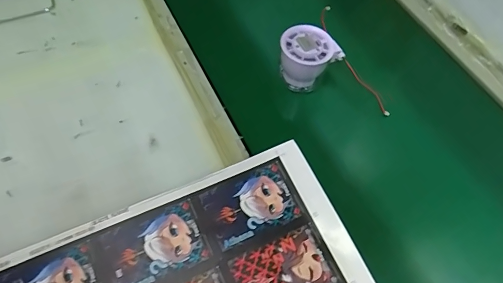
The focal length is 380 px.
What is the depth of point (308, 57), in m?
0.425
